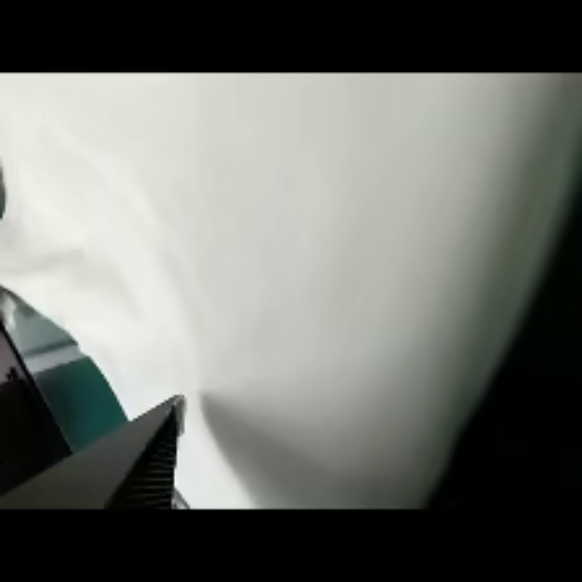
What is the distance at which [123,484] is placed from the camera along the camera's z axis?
120 mm

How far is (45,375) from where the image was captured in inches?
22.51

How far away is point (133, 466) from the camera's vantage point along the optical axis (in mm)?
125

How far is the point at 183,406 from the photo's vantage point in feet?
0.582

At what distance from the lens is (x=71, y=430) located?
547 millimetres

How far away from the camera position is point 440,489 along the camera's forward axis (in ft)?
0.445

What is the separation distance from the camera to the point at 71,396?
0.545 metres

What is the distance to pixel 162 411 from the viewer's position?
15.2cm

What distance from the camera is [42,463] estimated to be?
0.563 metres

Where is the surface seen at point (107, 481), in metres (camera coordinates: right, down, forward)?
(-0.028, 0.031, 0.115)

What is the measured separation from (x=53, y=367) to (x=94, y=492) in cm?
48.0

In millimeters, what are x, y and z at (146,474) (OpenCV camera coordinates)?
(-24, 34, 136)

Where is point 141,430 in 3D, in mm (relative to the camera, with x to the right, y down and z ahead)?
(-26, 25, 139)
